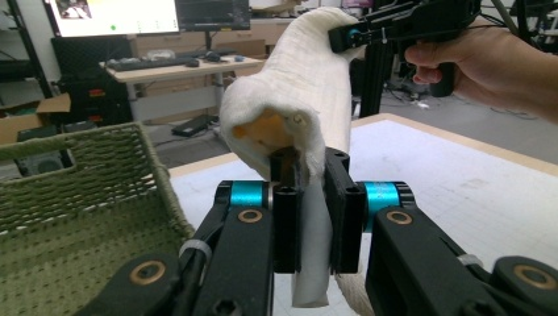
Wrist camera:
1. Distance, the basket located at (80, 198) to the spot at (15, 65)?
2.73 metres
2. Distance, the spot at (287, 23) to the spot at (51, 66)?
2.17 metres
3. Distance, the spot at (519, 80) to the spot at (400, 141)?
0.37 metres
4. Distance, the spot at (51, 282) to the spot at (16, 25)?
2.73 metres
5. Estimate the camera's range to the basket located at (80, 198).
0.39 metres
6. The spot at (519, 80) and the spot at (400, 141): which one is nearer to the camera?
The spot at (519, 80)
7. Depth-wise, the spot at (15, 65) or the spot at (287, 23): which comes first?
The spot at (15, 65)
